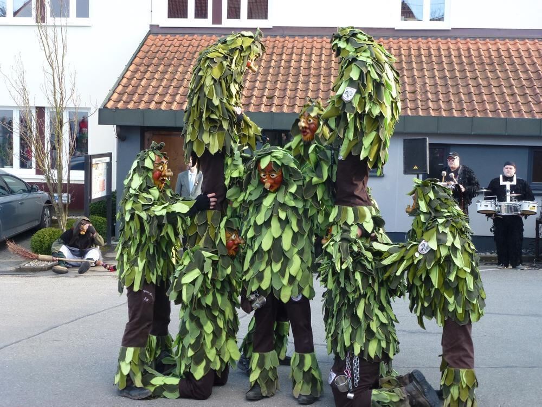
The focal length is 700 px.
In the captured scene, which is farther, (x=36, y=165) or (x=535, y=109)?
(x=36, y=165)

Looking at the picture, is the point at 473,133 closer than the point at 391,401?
No

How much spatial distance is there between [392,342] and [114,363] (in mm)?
2593

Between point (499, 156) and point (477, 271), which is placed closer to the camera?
point (477, 271)

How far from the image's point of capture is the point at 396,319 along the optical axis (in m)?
5.09

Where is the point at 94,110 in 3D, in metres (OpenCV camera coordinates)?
(-3.71, -1.95, 14.66)

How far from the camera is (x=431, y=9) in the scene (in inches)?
572

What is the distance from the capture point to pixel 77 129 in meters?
14.8

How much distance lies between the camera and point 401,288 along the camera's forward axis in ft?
16.2

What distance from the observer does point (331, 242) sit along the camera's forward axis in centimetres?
490

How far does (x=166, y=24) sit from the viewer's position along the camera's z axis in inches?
588

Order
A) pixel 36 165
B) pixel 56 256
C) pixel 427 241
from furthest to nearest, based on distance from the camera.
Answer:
pixel 36 165 > pixel 56 256 > pixel 427 241

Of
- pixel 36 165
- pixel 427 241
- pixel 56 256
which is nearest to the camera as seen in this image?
pixel 427 241

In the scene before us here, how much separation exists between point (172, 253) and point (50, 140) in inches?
384

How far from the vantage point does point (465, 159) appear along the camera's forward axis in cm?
1236

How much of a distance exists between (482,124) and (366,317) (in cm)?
783

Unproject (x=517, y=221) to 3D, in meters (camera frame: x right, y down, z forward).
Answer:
(3.85, 0.28, 10.91)

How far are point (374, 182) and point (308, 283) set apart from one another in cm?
777

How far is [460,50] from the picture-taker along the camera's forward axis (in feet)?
45.2

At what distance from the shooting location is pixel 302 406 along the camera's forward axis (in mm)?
5129

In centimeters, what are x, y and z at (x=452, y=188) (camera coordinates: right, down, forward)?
(281, -24, 1080)

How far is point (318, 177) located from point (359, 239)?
570 millimetres

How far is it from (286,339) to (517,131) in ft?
24.8
